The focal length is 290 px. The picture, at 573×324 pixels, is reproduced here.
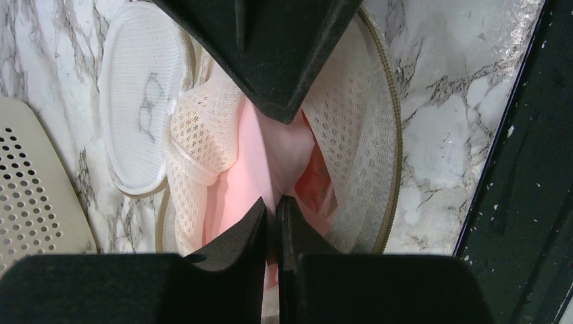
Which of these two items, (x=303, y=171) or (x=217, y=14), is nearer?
(x=217, y=14)

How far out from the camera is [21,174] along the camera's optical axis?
30.3cm

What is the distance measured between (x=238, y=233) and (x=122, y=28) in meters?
0.27

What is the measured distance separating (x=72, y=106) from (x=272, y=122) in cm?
30.5

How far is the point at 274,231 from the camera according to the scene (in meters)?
0.10

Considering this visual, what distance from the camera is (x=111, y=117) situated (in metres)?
0.30

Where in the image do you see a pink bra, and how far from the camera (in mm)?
(270,156), 132 mm

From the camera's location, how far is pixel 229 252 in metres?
0.08

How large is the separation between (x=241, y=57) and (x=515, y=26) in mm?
163

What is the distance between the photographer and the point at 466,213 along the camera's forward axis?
0.622 feet

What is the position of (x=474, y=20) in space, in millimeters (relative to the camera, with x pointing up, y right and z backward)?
(84, 107, -168)

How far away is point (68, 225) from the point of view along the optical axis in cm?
32.3

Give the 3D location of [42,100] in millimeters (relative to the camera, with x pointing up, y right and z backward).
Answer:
(77, -292, -342)

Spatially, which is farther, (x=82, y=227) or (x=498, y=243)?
(x=82, y=227)

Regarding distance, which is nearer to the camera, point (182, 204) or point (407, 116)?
point (182, 204)

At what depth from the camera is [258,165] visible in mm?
137

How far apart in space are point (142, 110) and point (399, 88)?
232mm

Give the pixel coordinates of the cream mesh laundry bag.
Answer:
[345,121]

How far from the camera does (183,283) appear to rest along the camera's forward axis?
0.108 ft
